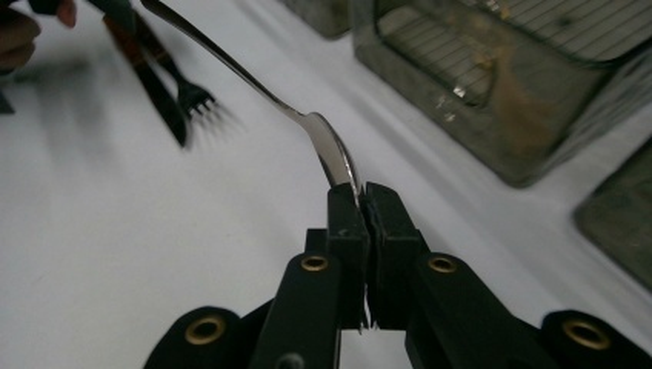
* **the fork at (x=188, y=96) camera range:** 0.24 m
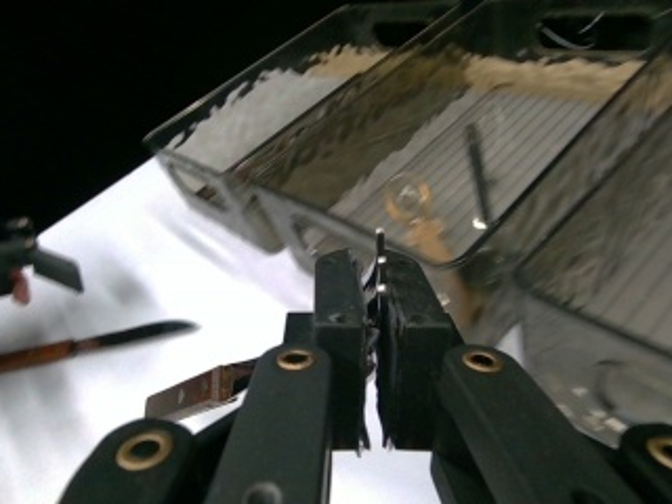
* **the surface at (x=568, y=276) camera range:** 0.20 m
